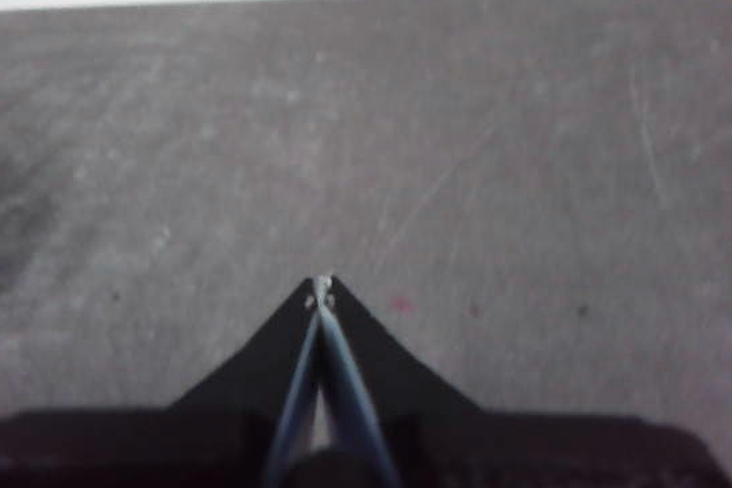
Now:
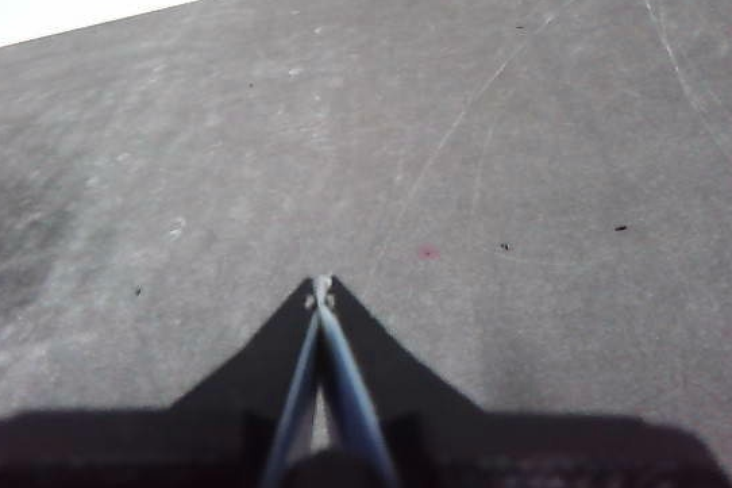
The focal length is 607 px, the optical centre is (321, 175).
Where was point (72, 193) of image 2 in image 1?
[57, 184]
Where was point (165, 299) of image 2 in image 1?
[142, 309]
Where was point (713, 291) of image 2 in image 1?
[657, 386]
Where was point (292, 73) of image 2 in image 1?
[290, 97]
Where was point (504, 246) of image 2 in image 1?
[473, 311]
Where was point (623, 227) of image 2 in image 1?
[584, 308]
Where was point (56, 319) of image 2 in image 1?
[30, 313]
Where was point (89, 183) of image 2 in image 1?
[77, 175]
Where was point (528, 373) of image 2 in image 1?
hidden
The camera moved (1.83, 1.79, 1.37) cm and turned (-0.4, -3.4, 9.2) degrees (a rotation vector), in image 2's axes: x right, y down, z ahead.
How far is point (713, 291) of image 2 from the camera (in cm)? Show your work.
In image 1: (657, 386)
Lens distortion: small
With the camera's turn undone = (657, 386) rotated by (0.4, 3.4, -9.2) degrees = (735, 328)
Shift in y = 328 - 291 = 37 px
Pixels from centre = 328 - 175 = 153 px
Depth = (focal length * move down - pixels from centre * move ahead) / shift = (607 * 1.79 - 153 * 1.37) / 37 = (1086.53 - 209.61) / 37 = 876.92 / 37 = 23.7 cm
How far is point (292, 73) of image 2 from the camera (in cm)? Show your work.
In image 1: (290, 97)
Lens distortion: small
With the camera's turn undone = (290, 97) rotated by (0.4, 3.4, -9.2) degrees = (313, 96)
Shift in y = 96 - 73 = 23 px
Pixels from centre = 96 - 175 = -79 px
Depth = (focal length * move down - pixels from centre * move ahead) / shift = (607 * 1.79 - (-79) * 1.37) / 23 = (1086.53 - (-108.23)) / 23 = 1194.76 / 23 = 51.9 cm
